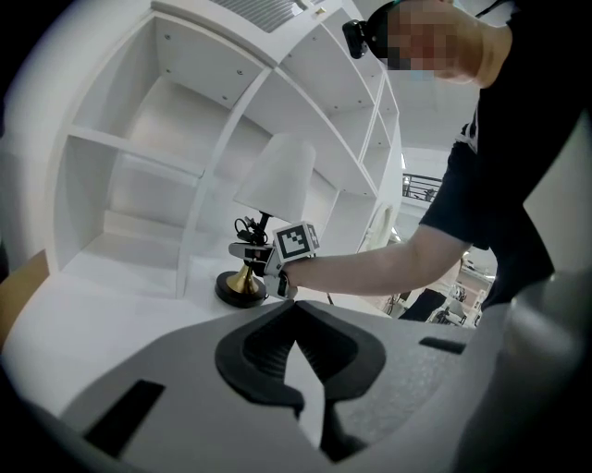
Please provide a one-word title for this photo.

Robotics

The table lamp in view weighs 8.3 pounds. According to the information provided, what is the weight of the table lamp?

8.3 pounds

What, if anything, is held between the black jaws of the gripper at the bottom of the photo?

Nothing

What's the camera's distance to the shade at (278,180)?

25.0 cm

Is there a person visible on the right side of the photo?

Yes, a person is visible on the right side.

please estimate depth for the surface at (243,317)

7.8 cm

